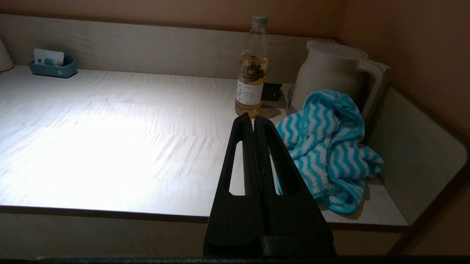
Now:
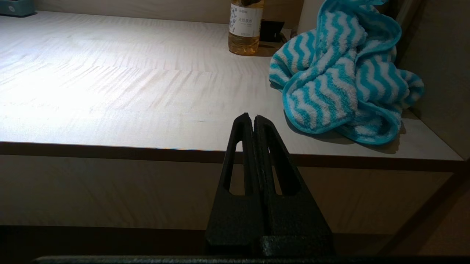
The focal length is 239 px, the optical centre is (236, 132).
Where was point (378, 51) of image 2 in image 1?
[347, 138]
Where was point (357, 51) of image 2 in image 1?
[332, 137]
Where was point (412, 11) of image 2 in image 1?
[376, 101]
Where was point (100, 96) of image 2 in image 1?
[138, 165]
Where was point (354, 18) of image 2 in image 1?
[330, 110]
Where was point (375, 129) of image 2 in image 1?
[343, 199]
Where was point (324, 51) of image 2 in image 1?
[307, 137]
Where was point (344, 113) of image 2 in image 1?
[318, 190]
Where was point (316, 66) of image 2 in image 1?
[301, 148]
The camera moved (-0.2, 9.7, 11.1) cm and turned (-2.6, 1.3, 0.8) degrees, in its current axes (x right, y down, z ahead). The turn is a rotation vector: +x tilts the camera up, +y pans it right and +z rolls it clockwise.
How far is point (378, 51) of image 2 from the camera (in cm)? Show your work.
In image 1: (347, 138)
Lens distortion: small
Corrected for the turn = (347, 138) rotated by (2.6, -1.3, -0.8) degrees = (340, 126)
Shift in y = 126 - 51 = 75 px
Pixels from centre = 126 - 132 = -6 px
Depth = (focal length * move down - pixels from centre * move ahead) / shift = (239 * 9.7 - (-6) * 11.1) / 75 = (2318.3 - (-66.6)) / 75 = 2384.9 / 75 = 31.8 cm
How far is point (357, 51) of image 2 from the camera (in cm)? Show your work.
In image 1: (332, 137)
Lens distortion: small
Corrected for the turn = (332, 137) rotated by (2.6, -1.3, -0.8) degrees = (326, 125)
Shift in y = 125 - 51 = 74 px
Pixels from centre = 125 - 132 = -7 px
Depth = (focal length * move down - pixels from centre * move ahead) / shift = (239 * 9.7 - (-7) * 11.1) / 74 = (2318.3 - (-77.7)) / 74 = 2396 / 74 = 32.4 cm
